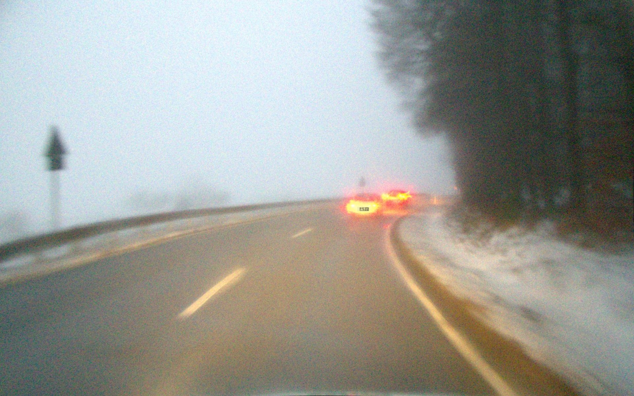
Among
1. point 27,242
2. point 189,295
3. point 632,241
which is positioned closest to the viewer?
point 189,295

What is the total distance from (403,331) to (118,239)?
35.0 ft

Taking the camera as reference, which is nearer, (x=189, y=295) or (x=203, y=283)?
(x=189, y=295)

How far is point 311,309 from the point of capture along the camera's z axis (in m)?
7.16

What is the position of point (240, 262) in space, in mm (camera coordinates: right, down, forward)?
(-1729, 1360, 11268)

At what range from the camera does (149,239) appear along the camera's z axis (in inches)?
623

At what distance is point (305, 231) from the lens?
20312mm

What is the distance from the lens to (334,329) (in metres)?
6.33

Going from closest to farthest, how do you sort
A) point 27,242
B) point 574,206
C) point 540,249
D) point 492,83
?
point 27,242
point 540,249
point 574,206
point 492,83

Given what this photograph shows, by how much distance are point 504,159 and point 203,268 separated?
1588 cm

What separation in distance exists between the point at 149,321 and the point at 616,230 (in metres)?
9.70

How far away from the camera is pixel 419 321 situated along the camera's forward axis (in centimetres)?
661

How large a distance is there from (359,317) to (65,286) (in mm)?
4892

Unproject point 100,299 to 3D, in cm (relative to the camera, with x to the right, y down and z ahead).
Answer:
(-311, 139, 747)

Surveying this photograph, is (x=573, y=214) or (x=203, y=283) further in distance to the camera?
(x=573, y=214)

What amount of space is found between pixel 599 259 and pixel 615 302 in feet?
10.0

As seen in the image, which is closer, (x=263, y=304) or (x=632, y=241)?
(x=263, y=304)

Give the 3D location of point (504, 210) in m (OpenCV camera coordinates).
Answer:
(6.04, 0.51, 17.71)

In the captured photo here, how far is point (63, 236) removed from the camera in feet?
37.2

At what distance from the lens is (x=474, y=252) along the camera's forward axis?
1524 centimetres

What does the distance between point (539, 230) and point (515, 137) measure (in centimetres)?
485

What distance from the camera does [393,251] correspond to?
46.6ft

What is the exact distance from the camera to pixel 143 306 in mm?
7228
